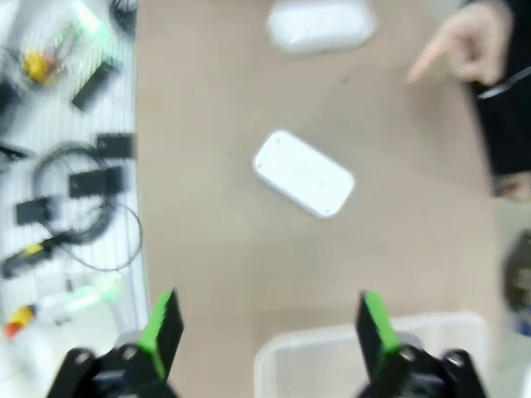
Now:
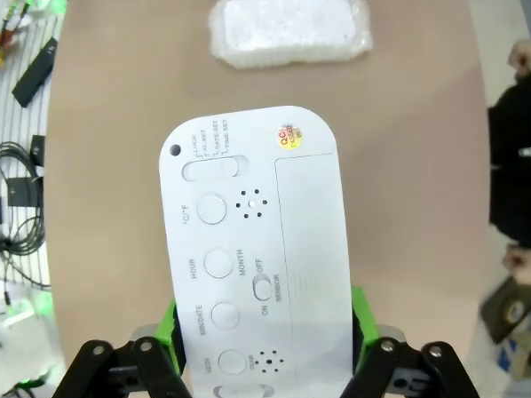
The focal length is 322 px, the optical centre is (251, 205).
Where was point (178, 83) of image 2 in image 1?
[246, 67]
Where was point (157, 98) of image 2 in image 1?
[232, 78]
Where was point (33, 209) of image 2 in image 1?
[98, 198]
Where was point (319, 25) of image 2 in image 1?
[340, 22]
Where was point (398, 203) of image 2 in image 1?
[409, 131]
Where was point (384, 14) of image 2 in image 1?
[374, 16]
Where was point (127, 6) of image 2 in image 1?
[195, 19]
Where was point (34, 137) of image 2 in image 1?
[98, 134]
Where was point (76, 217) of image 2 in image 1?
[170, 171]
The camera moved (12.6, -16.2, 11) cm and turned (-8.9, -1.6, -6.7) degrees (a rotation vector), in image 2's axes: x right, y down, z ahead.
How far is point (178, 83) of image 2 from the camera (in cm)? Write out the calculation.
Match in image 1: (246, 67)
Lens distortion: too large to triangulate
Estimated depth: about 36.1 cm
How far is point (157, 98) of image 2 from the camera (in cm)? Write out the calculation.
Match in image 1: (232, 78)
Lens distortion: too large to triangulate
Estimated depth: about 36.4 cm
